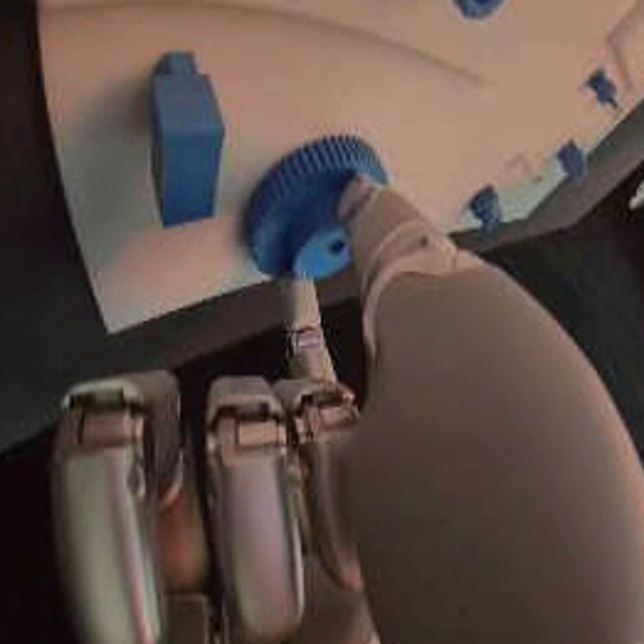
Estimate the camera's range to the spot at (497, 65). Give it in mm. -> 103
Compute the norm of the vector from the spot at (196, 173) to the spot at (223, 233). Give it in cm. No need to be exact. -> 6
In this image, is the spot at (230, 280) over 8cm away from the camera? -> Yes
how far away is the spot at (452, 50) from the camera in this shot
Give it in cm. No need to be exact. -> 9
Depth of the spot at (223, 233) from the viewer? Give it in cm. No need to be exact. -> 13
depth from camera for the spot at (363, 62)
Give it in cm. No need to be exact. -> 9
